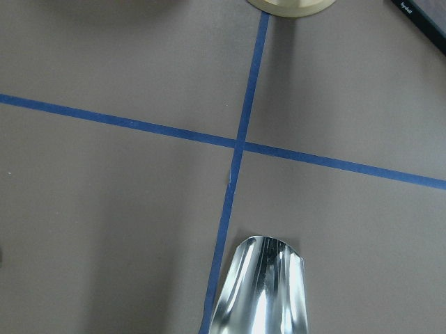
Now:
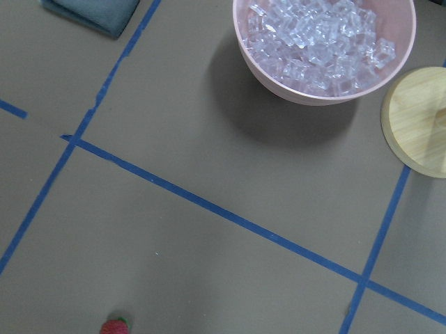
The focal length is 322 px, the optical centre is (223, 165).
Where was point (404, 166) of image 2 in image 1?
[261, 13]
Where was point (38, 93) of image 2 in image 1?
out of view
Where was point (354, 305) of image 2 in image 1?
[234, 172]
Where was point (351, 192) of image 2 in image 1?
[208, 55]
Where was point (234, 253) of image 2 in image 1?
[95, 151]
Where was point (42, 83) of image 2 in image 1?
out of view
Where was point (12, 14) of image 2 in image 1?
out of view
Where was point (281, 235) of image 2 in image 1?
[142, 119]
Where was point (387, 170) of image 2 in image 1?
[243, 22]
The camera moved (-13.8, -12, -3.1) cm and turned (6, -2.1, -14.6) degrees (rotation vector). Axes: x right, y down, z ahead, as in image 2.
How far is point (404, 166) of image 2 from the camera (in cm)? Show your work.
In image 1: (261, 13)
Lens distortion: small
Corrected for the turn = (261, 13) rotated by (-6, 2.1, 14.6) degrees = (303, 66)
Disparity in x = 303 - 404 = -101 px
Pixels from centre = 303 - 223 = 80 px
Depth = (focal length · move right - pixels from centre · move ahead) / disparity = (322 · (-13.8) - 80 · (-3.1)) / (-101) = (-4443.6 - (-248)) / (-101) = -4195.6 / (-101) = 41.5 cm
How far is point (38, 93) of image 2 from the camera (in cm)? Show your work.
In image 1: out of view, so can't triangulate
Depth by eye ≈ 41.9 cm
